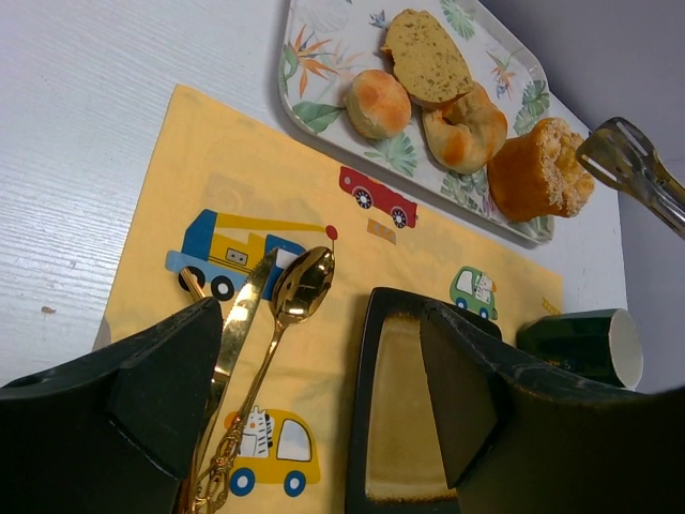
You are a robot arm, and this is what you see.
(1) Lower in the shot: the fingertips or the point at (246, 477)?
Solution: the point at (246, 477)
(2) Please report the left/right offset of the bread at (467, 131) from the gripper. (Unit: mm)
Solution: 148 millimetres right
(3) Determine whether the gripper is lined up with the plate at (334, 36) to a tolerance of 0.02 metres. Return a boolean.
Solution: false
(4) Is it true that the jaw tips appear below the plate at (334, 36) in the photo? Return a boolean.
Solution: true
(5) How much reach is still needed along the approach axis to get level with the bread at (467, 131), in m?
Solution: 0.320 metres
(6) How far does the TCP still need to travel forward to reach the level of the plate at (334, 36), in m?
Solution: 0.349 metres
